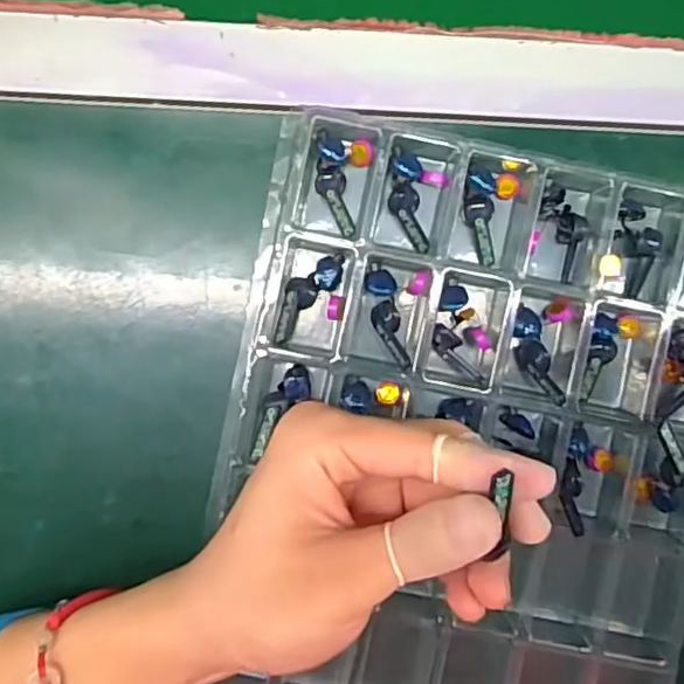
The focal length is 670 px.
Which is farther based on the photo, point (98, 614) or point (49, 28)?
point (49, 28)

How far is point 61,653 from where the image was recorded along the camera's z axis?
25.5cm

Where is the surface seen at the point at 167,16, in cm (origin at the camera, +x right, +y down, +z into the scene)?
(-8.6, -16.0, 33.2)

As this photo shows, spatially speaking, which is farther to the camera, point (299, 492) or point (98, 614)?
point (98, 614)

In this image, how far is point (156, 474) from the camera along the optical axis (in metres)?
0.337

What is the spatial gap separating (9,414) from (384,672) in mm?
226

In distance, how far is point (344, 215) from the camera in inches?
12.91

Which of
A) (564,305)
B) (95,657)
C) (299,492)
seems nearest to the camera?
(299,492)

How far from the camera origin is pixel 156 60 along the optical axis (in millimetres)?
332

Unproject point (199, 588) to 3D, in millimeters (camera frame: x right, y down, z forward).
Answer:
(-49, 85, 237)

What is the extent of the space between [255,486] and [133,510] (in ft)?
0.417

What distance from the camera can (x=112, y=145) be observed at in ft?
1.092

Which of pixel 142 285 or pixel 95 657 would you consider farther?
pixel 142 285

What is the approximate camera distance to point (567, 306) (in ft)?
1.079

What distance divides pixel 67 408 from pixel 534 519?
0.759ft

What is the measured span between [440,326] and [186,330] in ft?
0.411

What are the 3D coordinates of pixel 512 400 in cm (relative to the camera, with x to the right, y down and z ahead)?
(8.5, 2.9, 33.3)

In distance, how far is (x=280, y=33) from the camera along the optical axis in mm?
332

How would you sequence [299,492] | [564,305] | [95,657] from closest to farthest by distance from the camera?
[299,492]
[95,657]
[564,305]

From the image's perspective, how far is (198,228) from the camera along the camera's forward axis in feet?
1.094

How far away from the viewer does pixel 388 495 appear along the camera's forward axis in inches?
10.25

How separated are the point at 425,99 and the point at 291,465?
0.671 ft

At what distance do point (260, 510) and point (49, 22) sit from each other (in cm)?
26.1
